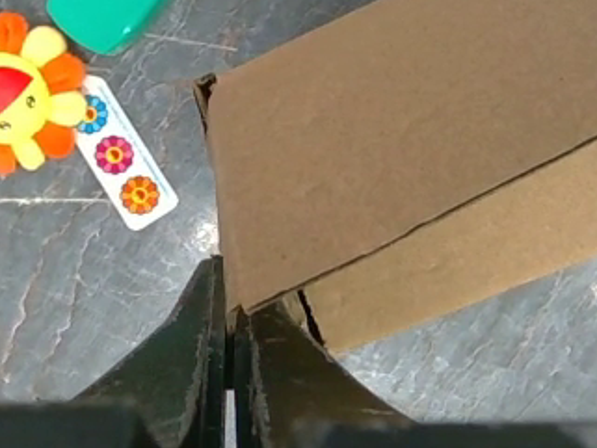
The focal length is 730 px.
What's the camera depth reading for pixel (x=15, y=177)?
328 millimeters
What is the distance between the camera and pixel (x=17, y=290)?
338 millimeters
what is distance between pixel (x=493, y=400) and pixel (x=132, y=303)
169 millimeters
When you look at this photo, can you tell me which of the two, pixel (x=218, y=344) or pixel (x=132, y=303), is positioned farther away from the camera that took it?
Pixel (x=132, y=303)
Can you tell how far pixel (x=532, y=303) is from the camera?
330 millimeters
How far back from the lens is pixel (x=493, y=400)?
338 millimeters
